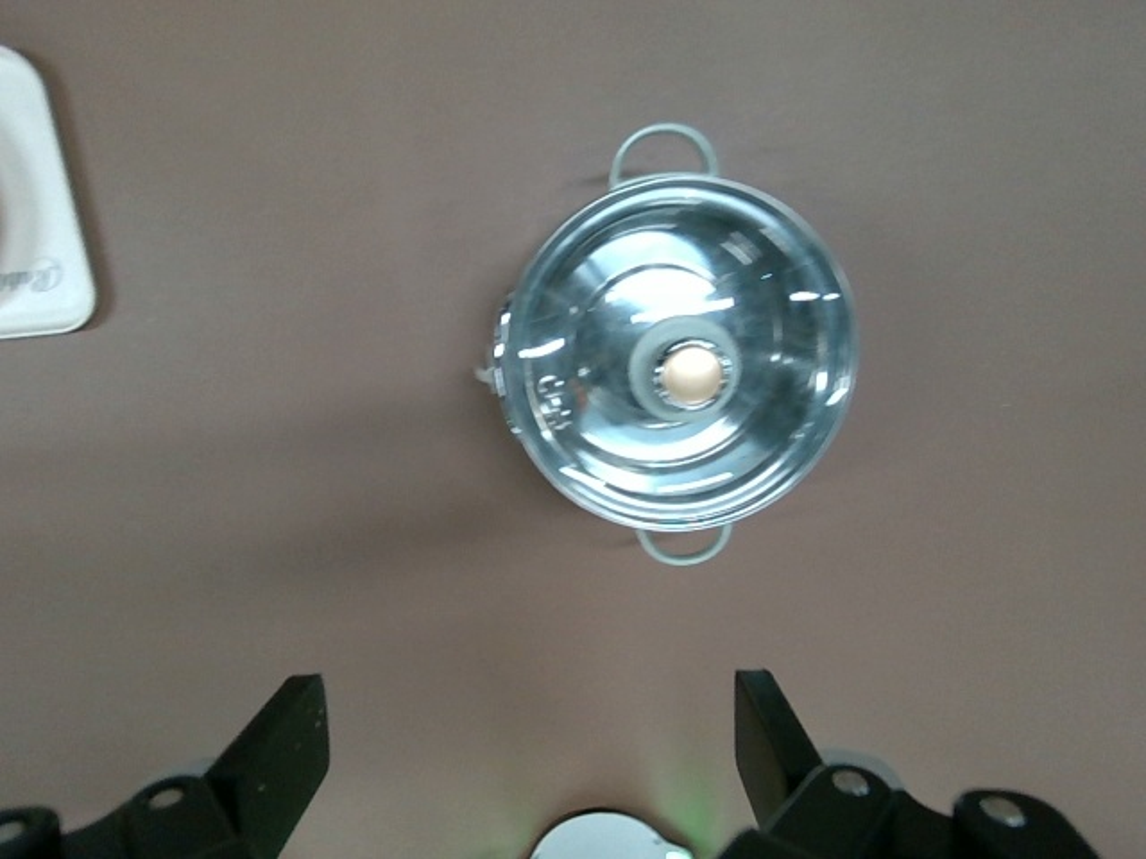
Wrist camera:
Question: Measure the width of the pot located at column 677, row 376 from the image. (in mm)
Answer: Approx. 251mm

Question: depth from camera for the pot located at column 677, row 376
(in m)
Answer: Approx. 0.424m

